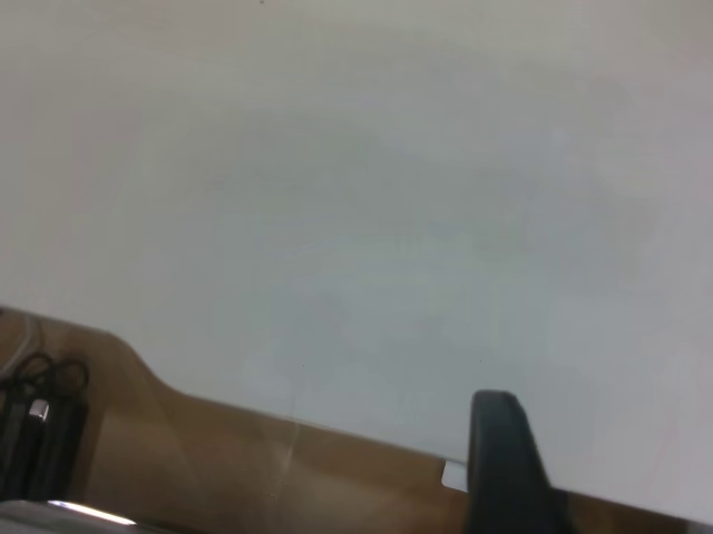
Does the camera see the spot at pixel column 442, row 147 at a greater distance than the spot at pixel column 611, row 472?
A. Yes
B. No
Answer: A
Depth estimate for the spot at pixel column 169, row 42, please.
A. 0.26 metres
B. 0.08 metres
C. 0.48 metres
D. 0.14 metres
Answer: C
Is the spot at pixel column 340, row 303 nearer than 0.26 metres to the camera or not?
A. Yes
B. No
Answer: B
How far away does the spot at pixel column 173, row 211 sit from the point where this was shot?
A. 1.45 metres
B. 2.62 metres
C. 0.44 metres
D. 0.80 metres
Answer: C
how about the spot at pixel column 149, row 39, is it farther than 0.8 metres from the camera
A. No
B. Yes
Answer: A
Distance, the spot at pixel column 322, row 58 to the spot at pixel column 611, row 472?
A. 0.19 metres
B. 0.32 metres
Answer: B
